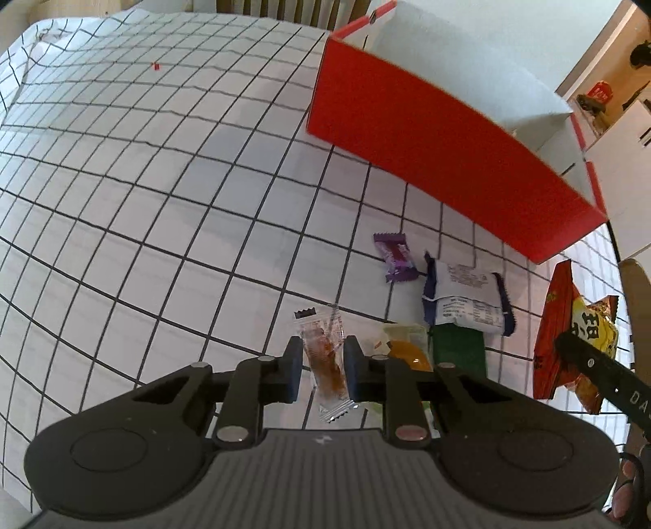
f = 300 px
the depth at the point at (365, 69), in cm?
18.1
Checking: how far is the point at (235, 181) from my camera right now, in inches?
9.2
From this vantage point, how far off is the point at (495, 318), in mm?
197
